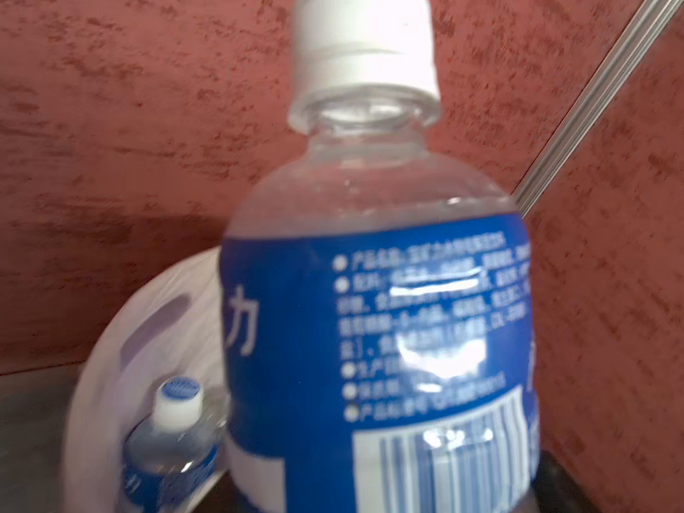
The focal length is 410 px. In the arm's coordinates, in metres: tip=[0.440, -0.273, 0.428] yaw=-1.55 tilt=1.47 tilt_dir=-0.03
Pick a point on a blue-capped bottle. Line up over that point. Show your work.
Blue-capped bottle: at (383, 448)
Spot straight below the gripper: (389, 479)
Error right in the picture ~ -0.016 m
Error up in the picture ~ -0.016 m (measured in the arm's xy plane; from this camera angle, the point appears above the landing spot)
Picture right, in the arm's axes = (cos(yaw), sin(yaw)) = (cos(-1.55), sin(-1.55)) = (0.021, -1.000)
Picture up, in the arm's axes = (-sin(yaw), cos(yaw)) = (1.000, 0.021)
Move = error right * picture right + error up * picture up = -0.016 * (0.021, -1.000) + (-0.016) * (1.000, 0.021) = (-0.016, 0.016) m
Target = tip + move = (0.440, -0.273) + (-0.016, 0.016) = (0.424, -0.257) m
Distance to move = sqrt((-0.016)**2 + 0.016**2) = 0.023 m
Lined up before the move (within 0.02 m)? 0.023 >= 0.02, so no
